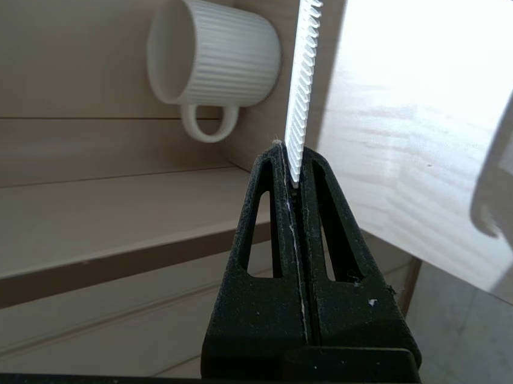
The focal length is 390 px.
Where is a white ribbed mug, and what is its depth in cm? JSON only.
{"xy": [212, 63], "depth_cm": 32.9}
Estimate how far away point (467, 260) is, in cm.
25.9
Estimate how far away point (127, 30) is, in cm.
36.4
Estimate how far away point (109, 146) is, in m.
0.393
